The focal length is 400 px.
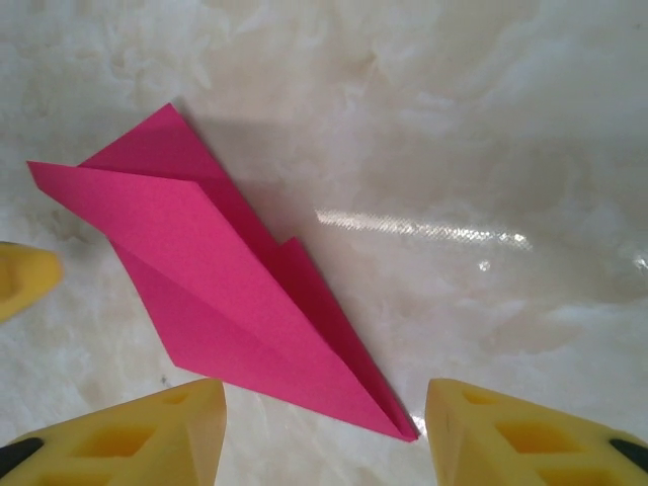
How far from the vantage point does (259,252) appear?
0.174 m

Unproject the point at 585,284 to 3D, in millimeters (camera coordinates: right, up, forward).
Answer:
(83, -12, 126)

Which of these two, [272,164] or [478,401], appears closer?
[478,401]

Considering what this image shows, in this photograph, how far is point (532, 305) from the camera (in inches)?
5.25

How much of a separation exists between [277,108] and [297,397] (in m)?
0.129

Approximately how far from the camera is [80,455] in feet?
0.205

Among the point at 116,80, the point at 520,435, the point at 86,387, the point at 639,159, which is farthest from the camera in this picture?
the point at 86,387

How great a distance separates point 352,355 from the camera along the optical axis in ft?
0.529

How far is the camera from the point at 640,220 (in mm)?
118

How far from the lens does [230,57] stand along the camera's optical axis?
0.617 ft

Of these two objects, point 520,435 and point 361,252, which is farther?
point 361,252

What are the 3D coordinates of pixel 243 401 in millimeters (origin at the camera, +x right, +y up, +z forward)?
(-40, -77, 198)

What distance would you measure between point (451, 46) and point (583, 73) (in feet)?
0.143

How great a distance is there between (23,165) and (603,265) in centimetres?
35.1

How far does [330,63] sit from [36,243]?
25.1cm

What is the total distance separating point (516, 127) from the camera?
0.132m

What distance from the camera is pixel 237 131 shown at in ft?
0.619
